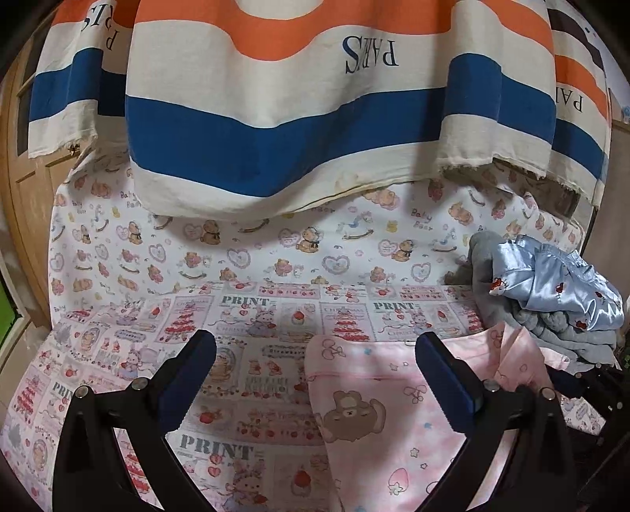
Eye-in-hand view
Find the distance between pixel column 237, row 434 and the camera. (Unit: centimeters) Round it. Number only.
=> 13
depth of the white sheet located at column 276, row 244
(Unit: centimeters) Round it. Number only.
=> 30
Could you estimate how far the striped blanket located at column 299, row 118 is from the camera? (Unit: centimeters) Round it. Number only.
=> 16
What is the distance between the camera and pixel column 512, row 315? (Unit: centimeters) Round it. Number only.
=> 20
Along the viewing direction, how far away is pixel column 129, row 221? (Unit: centimeters) Round it. Number only.
=> 27
Distance of pixel column 203, row 223 from the lens? (Unit: centimeters) Round it. Number only.
=> 28
Which sits closer to the camera, pixel column 384, row 320 or pixel column 176, row 342, in this frame?
=> pixel column 176, row 342
